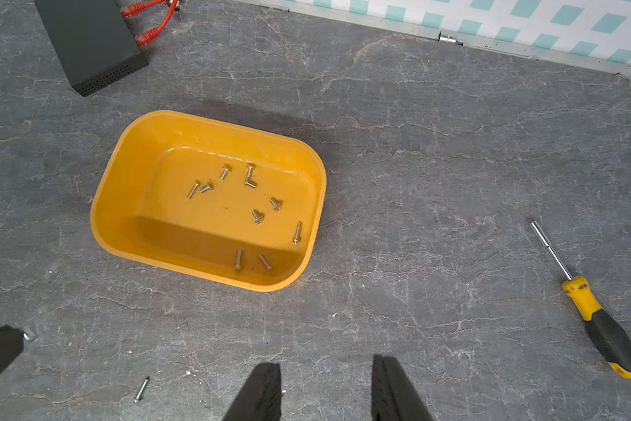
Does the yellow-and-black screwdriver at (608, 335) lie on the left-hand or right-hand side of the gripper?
right
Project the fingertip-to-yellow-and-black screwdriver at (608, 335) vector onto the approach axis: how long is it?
around 8.0 inches
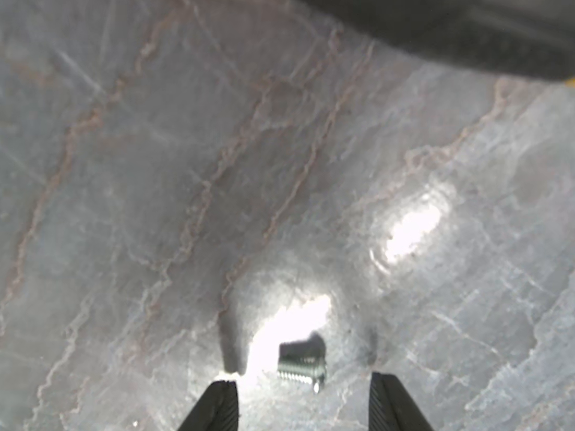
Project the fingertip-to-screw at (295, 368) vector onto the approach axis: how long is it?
around 0.4 inches
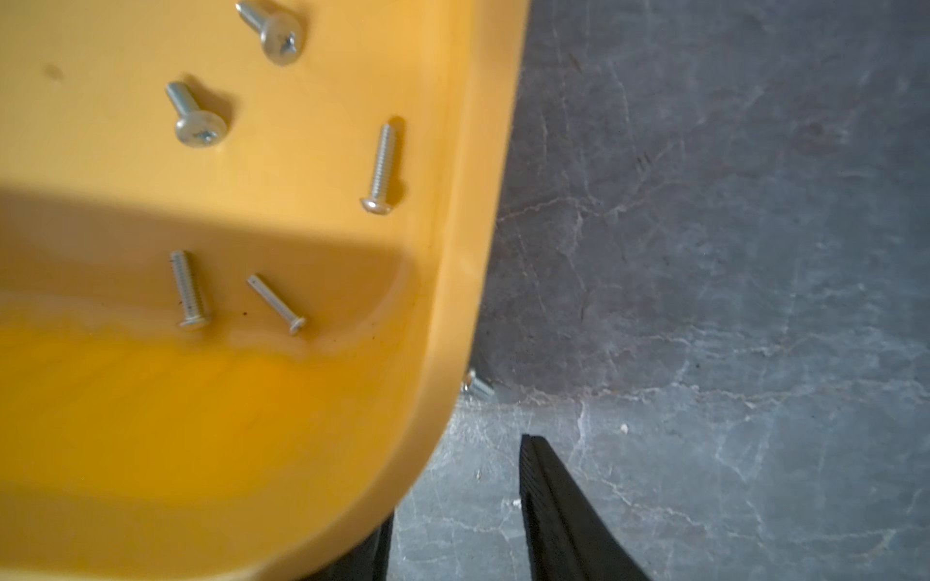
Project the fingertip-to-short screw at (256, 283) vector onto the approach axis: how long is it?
around 1.2 inches
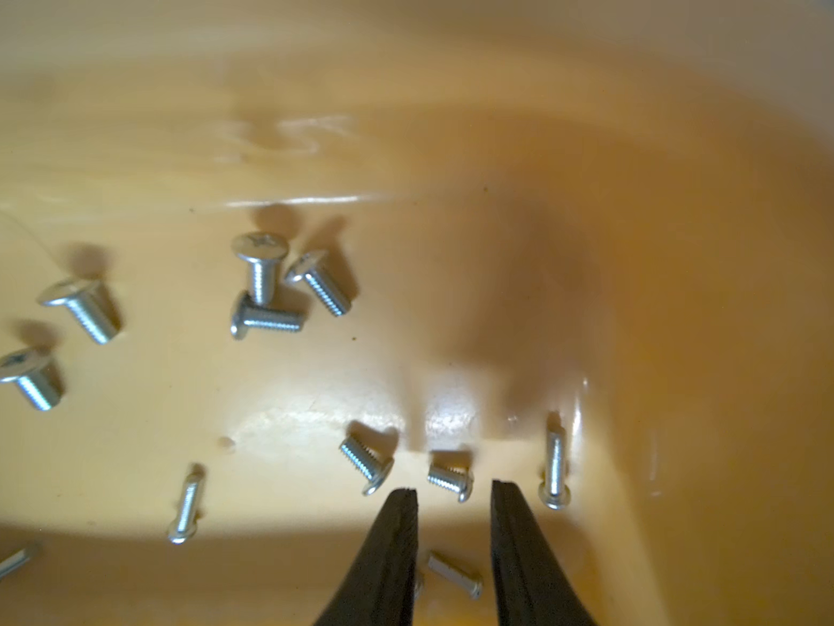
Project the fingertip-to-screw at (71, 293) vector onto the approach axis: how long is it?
around 0.7 inches
